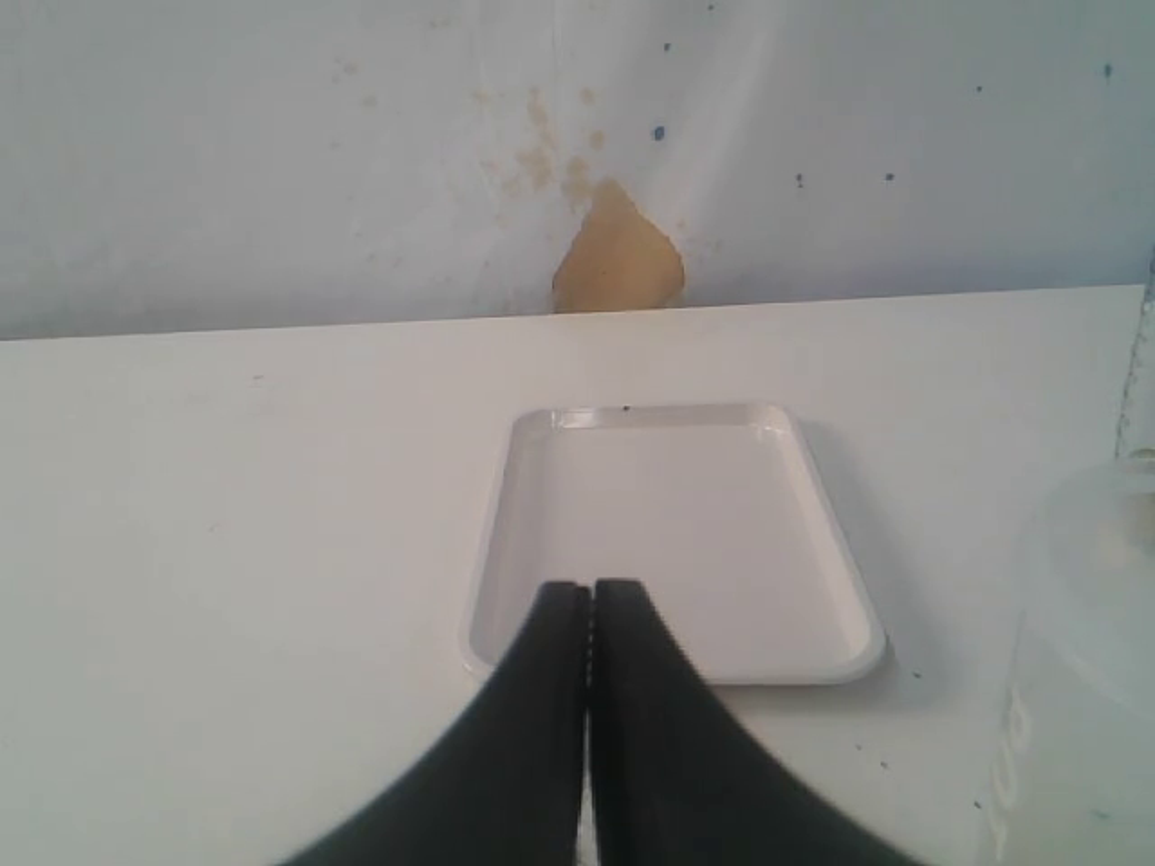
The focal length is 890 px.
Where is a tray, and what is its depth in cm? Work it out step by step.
Location: (677, 515)
Edges: (484, 544), (845, 544)
Span in pixels = 845 - 484 = 361 px
Actual span: about 17.3 cm
Depth = focal length * actual span / span in pixels = 890 * 17.3 / 361 = 42.7 cm
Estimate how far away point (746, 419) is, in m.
0.544
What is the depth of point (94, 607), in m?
0.429
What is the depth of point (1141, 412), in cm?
51.7
